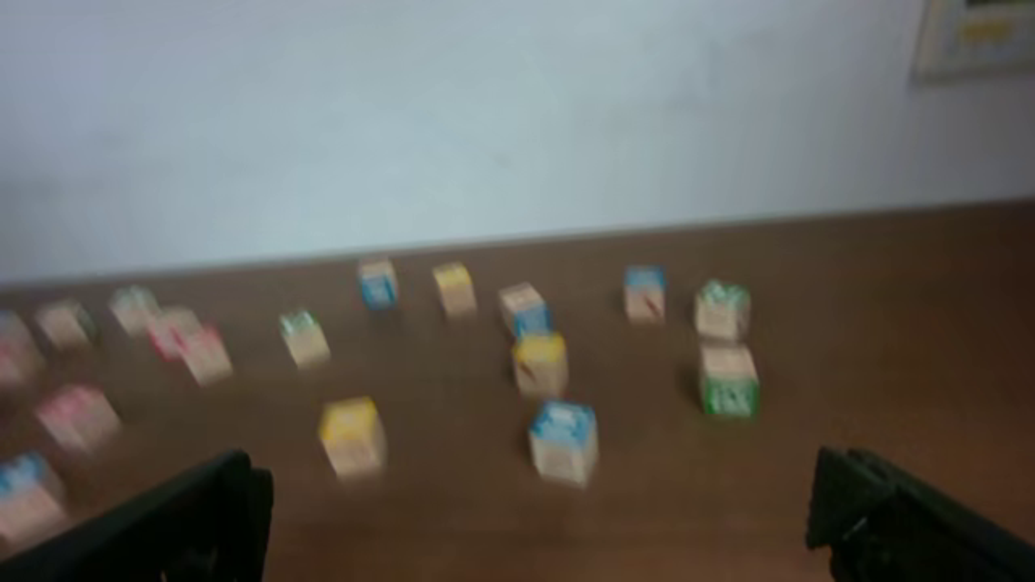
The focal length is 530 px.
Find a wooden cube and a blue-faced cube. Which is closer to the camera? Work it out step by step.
Wooden cube: pixel (540, 353), depth: about 37.9 cm
Blue-faced cube: pixel (379, 285), depth: about 53.1 cm
Comparison: 37.9 < 53.1
Closer to the camera: wooden cube
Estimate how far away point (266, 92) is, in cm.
58.2
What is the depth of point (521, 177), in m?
0.610
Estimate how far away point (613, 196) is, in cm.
61.6
